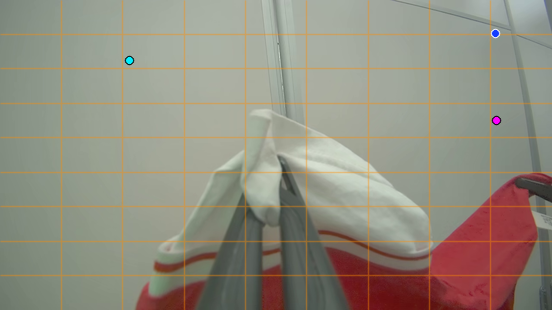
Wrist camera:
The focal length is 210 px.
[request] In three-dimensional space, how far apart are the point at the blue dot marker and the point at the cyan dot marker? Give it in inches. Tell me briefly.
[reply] Roughly 42.2 inches in a straight line.
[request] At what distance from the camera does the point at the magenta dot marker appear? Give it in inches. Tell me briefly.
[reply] About 25.2 inches.
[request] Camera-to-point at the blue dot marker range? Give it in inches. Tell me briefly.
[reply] It's 26.1 inches away.
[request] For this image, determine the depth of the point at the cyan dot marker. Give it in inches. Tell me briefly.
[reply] Approximately 14.0 inches.
